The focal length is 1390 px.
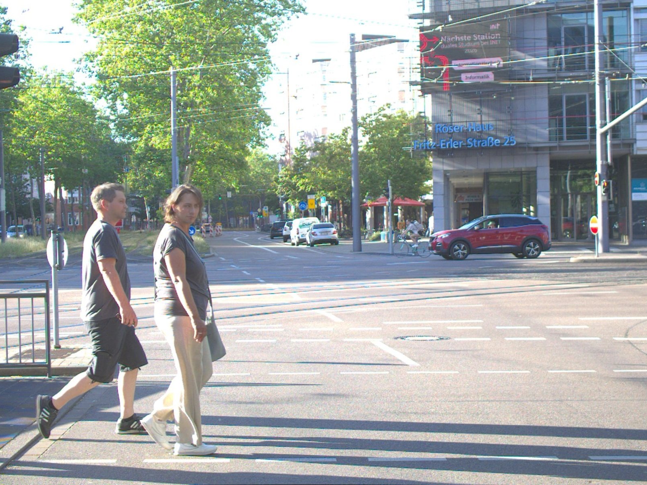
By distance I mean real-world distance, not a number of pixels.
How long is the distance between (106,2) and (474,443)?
224 ft

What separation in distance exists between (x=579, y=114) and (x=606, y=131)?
6.74 ft

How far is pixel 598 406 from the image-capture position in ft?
38.2

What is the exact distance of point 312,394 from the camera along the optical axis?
486 inches

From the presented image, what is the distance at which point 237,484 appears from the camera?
8.14 m

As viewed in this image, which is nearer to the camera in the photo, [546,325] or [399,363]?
[399,363]

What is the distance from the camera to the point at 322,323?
21123 millimetres

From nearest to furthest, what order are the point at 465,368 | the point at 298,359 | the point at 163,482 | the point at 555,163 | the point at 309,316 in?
the point at 163,482, the point at 465,368, the point at 298,359, the point at 309,316, the point at 555,163

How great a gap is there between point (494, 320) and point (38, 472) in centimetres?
1348

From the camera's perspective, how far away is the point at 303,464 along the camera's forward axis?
885 centimetres

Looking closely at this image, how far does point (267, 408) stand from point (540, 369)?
4.11 m

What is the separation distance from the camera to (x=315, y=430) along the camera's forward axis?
10250 mm

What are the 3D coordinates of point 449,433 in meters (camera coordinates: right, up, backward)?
(0.91, -1.38, -10.10)

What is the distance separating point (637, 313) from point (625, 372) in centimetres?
811

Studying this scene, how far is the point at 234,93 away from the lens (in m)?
79.6

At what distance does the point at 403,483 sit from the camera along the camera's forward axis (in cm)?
818

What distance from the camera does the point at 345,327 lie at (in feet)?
66.8

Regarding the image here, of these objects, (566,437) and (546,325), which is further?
(546,325)

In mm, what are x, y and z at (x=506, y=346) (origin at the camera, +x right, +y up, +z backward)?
(2246, -1279, -17104)

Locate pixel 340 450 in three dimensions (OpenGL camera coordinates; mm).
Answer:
(113, -1400, -9369)

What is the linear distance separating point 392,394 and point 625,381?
8.29ft

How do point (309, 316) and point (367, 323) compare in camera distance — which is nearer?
point (367, 323)

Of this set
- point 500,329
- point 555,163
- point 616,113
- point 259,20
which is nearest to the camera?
point 500,329
